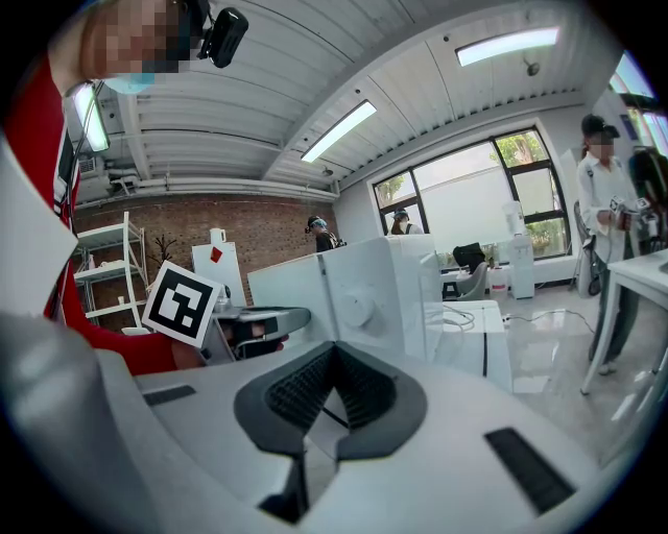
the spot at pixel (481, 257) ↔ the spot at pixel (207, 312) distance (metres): 2.6
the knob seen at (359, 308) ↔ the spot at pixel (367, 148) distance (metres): 3.2
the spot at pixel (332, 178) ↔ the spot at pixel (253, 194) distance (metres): 1.8
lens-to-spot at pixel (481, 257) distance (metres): 1.7
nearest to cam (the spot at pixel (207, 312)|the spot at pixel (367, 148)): spot at pixel (207, 312)
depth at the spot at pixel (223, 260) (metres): 1.7
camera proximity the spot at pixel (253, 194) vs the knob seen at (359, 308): knob seen at (359, 308)
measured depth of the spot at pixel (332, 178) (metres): 3.3
